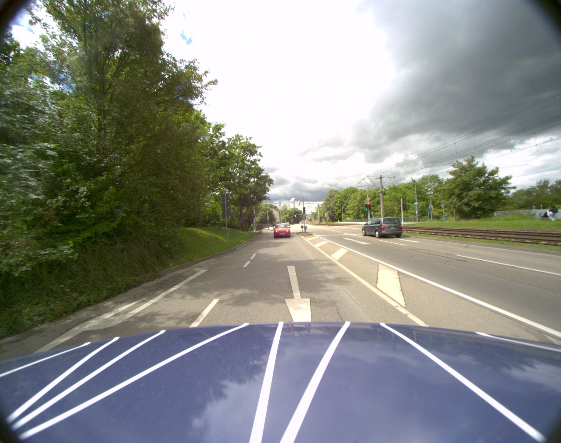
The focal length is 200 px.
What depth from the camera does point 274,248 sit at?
41.2 feet

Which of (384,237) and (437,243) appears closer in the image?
(437,243)

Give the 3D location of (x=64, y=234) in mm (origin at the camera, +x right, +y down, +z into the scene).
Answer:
(-5092, 253, 4625)

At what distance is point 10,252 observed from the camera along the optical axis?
11.2ft

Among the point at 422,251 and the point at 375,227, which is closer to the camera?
the point at 422,251

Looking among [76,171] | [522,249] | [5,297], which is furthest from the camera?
[522,249]

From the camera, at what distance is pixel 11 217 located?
389 cm

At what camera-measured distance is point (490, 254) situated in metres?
8.21

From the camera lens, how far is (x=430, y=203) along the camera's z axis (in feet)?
149

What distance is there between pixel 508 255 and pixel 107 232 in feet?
46.3

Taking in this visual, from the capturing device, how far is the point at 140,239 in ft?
20.4

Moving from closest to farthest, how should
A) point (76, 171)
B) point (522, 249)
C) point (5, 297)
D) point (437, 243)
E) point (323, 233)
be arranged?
point (5, 297)
point (76, 171)
point (522, 249)
point (437, 243)
point (323, 233)

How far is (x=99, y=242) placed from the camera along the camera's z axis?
527 centimetres

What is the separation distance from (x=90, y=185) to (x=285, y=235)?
15.4 metres

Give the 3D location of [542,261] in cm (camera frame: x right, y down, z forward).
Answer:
(894, 128, 677)

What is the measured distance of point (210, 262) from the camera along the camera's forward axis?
9.18 m

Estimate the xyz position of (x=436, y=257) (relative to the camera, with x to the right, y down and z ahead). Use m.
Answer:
(6.17, 1.35, 7.83)

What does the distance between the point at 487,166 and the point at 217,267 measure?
41.3 meters

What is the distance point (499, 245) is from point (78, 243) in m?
15.7

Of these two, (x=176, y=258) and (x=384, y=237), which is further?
(x=384, y=237)

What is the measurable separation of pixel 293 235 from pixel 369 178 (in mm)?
13887

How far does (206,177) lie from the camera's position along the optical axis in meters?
8.07

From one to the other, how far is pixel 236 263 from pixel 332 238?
11.7 meters
